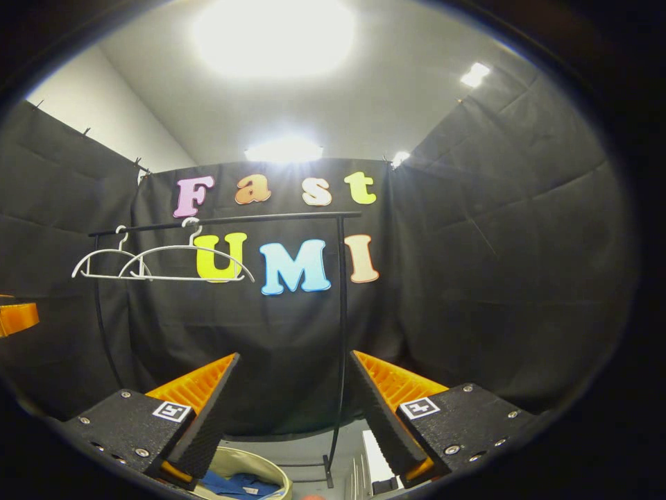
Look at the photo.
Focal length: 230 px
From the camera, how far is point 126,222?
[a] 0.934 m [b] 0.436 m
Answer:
[a]
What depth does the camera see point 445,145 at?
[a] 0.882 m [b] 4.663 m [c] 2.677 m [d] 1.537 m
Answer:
[a]
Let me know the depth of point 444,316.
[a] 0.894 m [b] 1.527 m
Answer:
[a]
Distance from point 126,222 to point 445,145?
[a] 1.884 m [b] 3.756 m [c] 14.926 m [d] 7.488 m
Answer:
[a]
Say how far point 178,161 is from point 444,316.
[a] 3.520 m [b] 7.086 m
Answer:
[a]
